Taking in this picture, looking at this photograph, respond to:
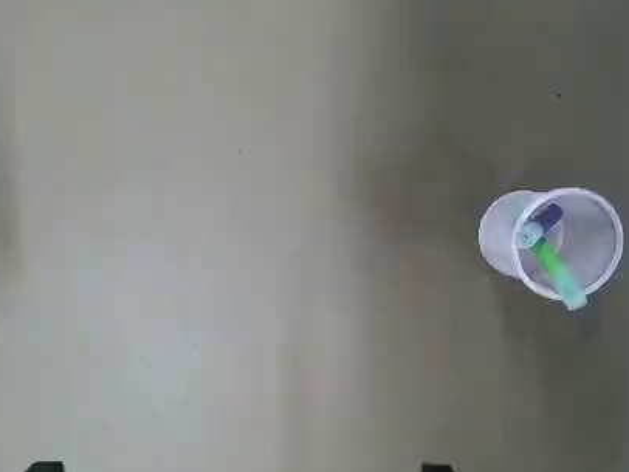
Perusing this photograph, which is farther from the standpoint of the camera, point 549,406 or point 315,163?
point 549,406

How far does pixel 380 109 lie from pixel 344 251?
0.136m

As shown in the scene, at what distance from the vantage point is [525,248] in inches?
20.64

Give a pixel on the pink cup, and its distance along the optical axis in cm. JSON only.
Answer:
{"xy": [549, 240], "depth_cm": 55.8}

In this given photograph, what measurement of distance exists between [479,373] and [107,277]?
0.378m

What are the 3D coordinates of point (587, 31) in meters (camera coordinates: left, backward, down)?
(-0.249, -0.575, -0.186)

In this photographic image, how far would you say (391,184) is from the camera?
0.578 meters

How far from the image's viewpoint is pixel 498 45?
57.1 centimetres

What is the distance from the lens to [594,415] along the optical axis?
2.007 feet

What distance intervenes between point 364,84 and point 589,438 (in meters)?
0.421

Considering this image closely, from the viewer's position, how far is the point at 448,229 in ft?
1.919

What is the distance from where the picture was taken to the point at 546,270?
0.506m

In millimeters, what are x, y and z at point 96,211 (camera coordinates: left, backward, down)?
(207, -562, -23)

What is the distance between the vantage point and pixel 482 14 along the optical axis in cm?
56.7

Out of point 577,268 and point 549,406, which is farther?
point 549,406

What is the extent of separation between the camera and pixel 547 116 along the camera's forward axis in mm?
580

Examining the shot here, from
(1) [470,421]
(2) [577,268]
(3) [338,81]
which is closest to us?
(2) [577,268]

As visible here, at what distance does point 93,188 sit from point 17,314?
0.147 m
